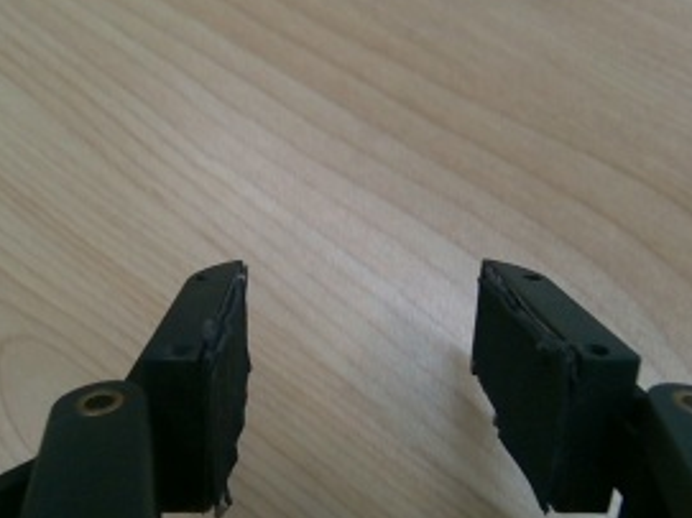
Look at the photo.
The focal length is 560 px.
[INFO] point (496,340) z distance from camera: 0.092 m
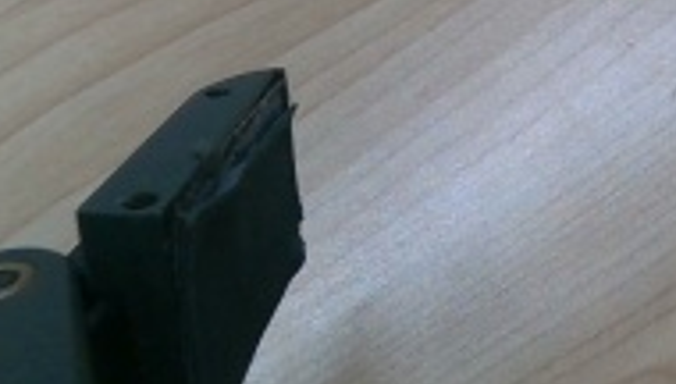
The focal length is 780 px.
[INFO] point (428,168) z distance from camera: 0.156 m
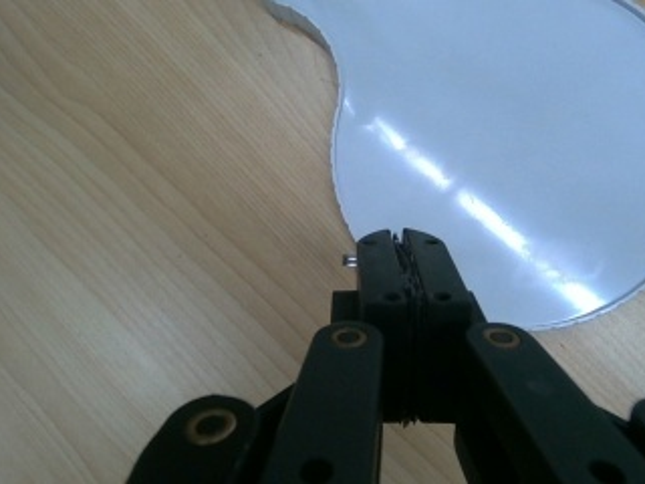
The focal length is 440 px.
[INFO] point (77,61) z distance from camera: 0.266 m
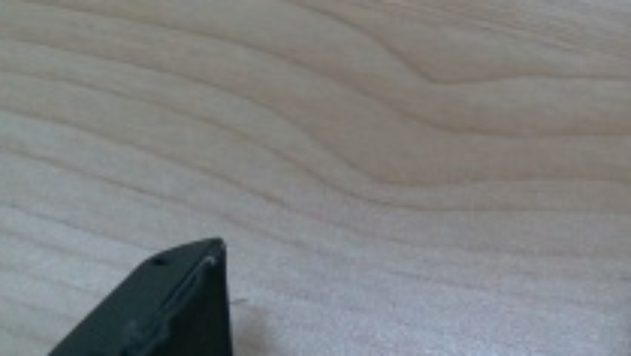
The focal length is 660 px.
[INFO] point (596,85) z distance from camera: 0.125 m
